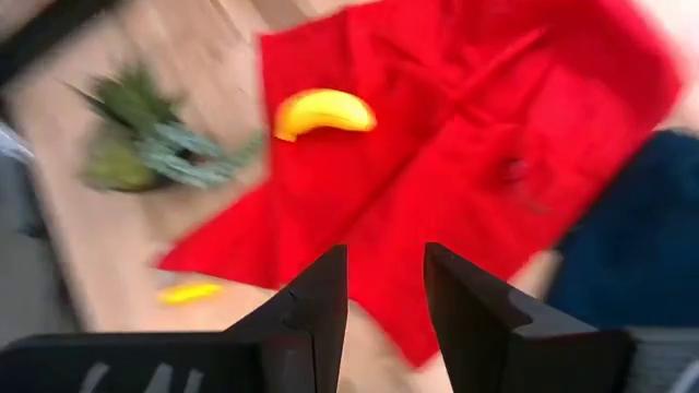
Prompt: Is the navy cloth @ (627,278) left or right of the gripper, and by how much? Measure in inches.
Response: About 8 inches to the right, I think.

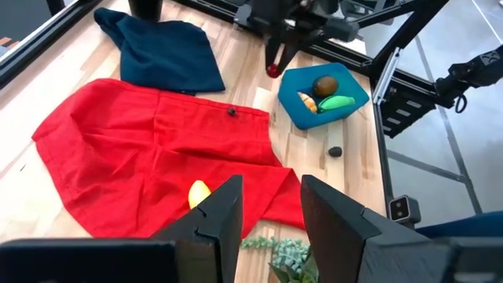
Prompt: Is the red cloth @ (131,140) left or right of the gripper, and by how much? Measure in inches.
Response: About 8 inches to the left, I think.

